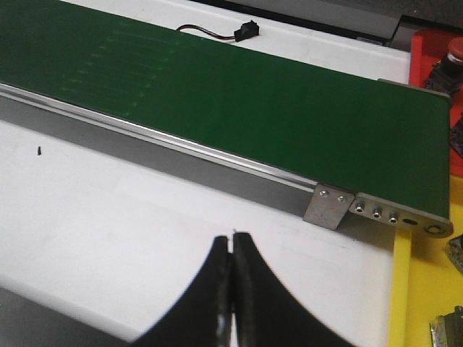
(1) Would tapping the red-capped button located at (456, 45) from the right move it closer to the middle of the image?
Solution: Yes
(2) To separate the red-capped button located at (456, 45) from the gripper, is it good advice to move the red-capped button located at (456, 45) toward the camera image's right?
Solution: Yes
